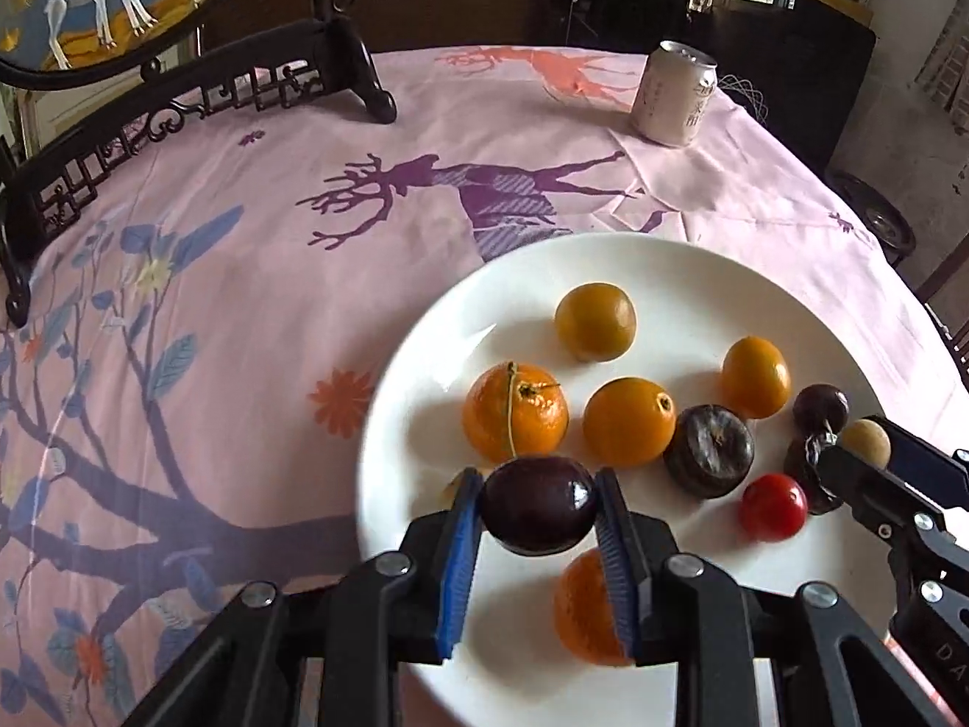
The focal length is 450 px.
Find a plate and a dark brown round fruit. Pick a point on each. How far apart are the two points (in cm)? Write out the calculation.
Plate: at (591, 726), depth ≈ 12.2 cm
Dark brown round fruit: at (538, 503), depth ≈ 10.3 cm
Difference across the image ≈ 9.8 cm
Depth difference = 12.2 - 10.3 = 1.9 cm
Total distance = √(difference across the image² + depth difference²) = √(9.8² + 1.9²) = 10.0 cm
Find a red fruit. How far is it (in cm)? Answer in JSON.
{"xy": [771, 510], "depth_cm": 16.0}
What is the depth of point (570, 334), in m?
0.198
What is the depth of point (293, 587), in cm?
14.4
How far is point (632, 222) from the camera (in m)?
0.276
